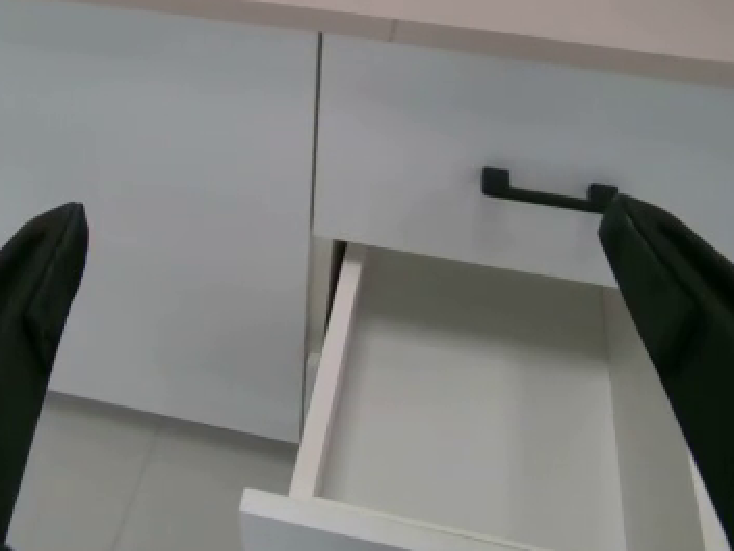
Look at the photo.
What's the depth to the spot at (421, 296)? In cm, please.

81.5 cm

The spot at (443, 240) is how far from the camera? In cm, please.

61.4 cm

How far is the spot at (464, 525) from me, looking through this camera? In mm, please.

658 mm

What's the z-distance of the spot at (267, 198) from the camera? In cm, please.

60.7 cm

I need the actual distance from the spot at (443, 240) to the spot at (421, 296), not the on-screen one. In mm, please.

209 mm

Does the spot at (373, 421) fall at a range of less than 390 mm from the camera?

nope

